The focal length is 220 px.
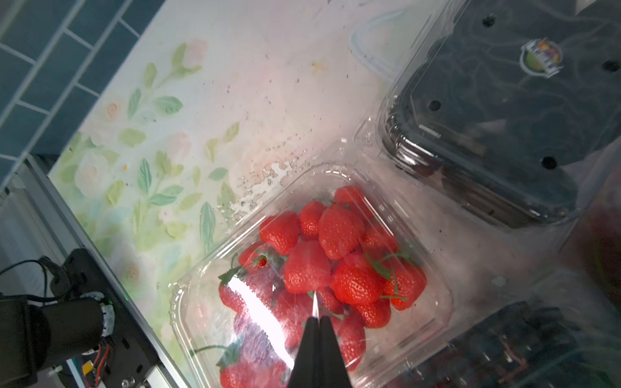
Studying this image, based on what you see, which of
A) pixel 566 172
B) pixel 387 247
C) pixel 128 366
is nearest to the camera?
pixel 566 172

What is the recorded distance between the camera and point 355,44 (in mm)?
264

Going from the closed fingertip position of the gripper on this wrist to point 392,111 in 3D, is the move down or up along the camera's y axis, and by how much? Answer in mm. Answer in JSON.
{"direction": "up", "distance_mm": 113}

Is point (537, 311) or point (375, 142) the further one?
point (375, 142)

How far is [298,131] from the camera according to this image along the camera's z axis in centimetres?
26.7

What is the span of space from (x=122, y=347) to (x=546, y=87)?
0.468 m

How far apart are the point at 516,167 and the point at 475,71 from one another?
0.065m

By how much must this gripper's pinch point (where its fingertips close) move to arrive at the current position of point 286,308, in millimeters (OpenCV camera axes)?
(-23, 33, 86)

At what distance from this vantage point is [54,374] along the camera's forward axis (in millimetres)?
302

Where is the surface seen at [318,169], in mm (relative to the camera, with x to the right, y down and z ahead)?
(6, -34, 255)

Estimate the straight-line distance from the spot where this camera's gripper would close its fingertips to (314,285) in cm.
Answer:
8.8

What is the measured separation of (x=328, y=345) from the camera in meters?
0.074

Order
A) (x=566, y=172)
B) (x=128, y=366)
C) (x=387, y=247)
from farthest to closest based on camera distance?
(x=128, y=366) → (x=387, y=247) → (x=566, y=172)

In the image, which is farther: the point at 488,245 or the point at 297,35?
the point at 297,35

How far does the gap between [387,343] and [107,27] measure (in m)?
0.585

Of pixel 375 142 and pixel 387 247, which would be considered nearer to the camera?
pixel 387 247

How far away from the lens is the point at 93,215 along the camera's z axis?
324 millimetres

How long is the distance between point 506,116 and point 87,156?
1.707 ft

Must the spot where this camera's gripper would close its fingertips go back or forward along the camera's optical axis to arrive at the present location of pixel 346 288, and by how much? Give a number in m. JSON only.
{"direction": "forward", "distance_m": 0.083}

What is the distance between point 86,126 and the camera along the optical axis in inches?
13.87

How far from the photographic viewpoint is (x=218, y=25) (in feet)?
1.043

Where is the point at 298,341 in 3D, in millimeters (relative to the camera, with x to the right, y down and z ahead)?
(-12, 101, 169)

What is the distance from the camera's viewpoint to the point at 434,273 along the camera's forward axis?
21.2cm

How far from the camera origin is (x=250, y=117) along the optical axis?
0.934ft

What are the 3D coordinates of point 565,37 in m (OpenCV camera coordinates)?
(0.159, -0.096, 0.138)

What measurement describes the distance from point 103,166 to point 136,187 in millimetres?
75

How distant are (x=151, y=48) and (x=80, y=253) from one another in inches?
11.96
